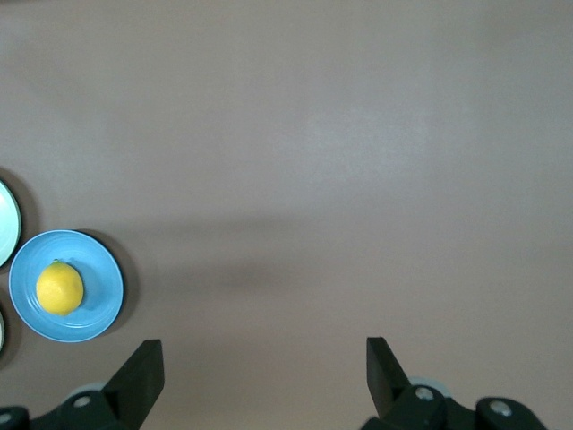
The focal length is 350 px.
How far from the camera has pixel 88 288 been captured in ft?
1.992

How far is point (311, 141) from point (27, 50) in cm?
50.1

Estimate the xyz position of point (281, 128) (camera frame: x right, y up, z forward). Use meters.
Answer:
(-0.012, 0.146, 0.575)

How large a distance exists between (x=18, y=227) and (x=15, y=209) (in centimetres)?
3.2

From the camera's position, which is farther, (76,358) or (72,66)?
(76,358)

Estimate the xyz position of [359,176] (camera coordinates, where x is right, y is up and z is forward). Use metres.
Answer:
(0.118, 0.067, 0.578)

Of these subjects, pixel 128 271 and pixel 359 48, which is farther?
pixel 128 271

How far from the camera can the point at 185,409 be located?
63.6 centimetres

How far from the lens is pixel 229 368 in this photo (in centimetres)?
62.4

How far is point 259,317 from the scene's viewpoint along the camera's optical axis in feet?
2.006

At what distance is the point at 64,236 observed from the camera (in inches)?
23.50

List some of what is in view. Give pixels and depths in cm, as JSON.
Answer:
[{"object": "blue plate", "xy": [100, 269], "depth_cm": 60.2}, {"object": "lemon", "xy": [60, 289], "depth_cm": 55.8}]

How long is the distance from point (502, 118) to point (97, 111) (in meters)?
0.674

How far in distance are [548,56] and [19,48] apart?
0.866 m

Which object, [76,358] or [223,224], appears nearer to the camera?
[223,224]

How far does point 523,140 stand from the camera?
56.1 cm

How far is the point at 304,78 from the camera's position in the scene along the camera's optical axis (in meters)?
0.564

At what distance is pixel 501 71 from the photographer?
55.0cm
